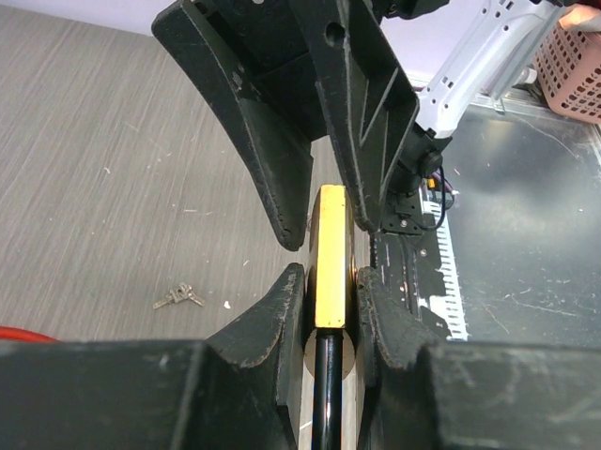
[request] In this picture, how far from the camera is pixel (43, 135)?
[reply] 63cm
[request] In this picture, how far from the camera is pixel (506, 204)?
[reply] 69cm
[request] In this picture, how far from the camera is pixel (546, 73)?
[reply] 86cm
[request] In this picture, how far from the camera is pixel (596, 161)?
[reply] 80cm
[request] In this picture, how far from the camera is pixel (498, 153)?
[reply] 76cm
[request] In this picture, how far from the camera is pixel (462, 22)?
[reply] 74cm
